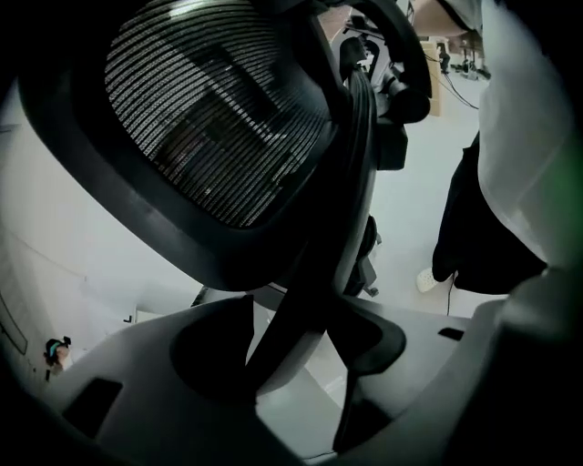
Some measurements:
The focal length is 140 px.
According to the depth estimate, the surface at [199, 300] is 1318mm from the camera.
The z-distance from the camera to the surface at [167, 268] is 964mm.
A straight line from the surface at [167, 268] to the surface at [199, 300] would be 597mm long.
